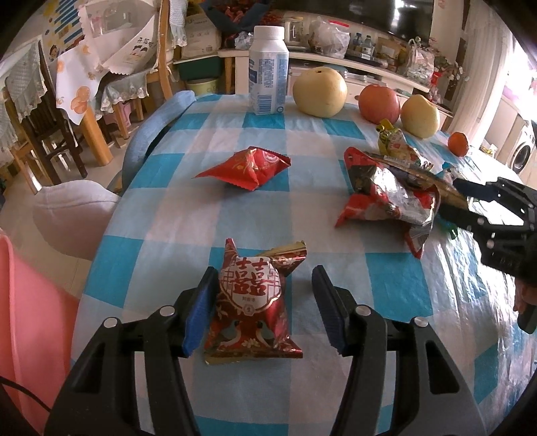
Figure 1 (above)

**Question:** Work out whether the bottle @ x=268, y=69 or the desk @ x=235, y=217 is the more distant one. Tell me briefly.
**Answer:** That's the bottle.

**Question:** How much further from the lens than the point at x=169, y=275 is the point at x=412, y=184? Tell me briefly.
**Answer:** 3.5cm more distance.

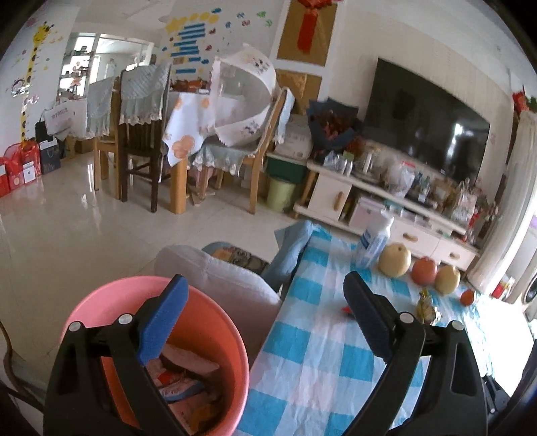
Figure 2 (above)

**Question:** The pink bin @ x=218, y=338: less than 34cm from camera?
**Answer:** Yes.

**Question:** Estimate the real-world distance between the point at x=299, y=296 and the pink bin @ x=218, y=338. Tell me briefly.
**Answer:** Roughly 15.4cm in a straight line.

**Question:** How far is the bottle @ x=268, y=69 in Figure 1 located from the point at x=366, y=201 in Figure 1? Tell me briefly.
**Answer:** roughly 20.8cm

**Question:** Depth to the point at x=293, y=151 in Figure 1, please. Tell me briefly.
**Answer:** The depth is 21.3cm.

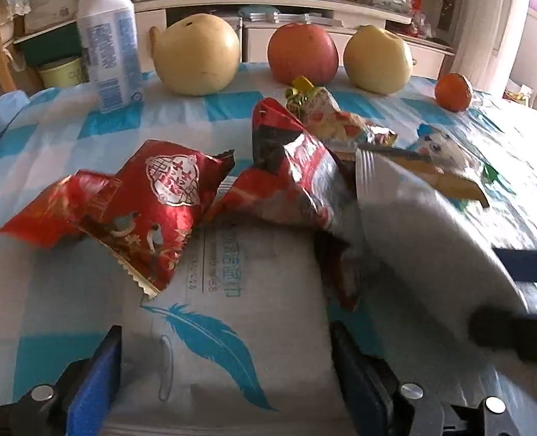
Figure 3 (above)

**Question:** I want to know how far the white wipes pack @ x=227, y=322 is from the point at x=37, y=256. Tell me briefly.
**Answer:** It comes to 12.0cm.

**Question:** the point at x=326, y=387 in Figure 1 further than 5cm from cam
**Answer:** Yes.

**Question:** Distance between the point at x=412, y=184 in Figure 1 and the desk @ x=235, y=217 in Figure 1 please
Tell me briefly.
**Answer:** Approximately 16.7cm.

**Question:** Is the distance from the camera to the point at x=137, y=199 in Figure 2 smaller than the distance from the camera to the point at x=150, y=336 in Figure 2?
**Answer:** No.

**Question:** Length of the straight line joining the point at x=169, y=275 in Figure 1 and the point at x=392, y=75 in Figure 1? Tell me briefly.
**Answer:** It comes to 155.9cm.

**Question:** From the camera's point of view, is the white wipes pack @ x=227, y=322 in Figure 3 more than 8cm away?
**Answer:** Yes.

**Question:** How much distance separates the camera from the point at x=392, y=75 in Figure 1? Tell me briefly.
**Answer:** 91.4cm or so.

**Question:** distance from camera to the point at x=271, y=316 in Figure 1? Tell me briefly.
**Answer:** I'd say 9.1cm.

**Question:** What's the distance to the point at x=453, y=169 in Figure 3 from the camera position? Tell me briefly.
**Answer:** 18.0cm from the camera.

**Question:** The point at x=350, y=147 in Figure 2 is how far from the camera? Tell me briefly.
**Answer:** It's about 139.4cm away.

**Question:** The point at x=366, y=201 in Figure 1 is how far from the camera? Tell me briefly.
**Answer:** About 13.8cm from the camera.

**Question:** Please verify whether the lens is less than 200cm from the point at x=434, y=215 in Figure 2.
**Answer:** Yes.

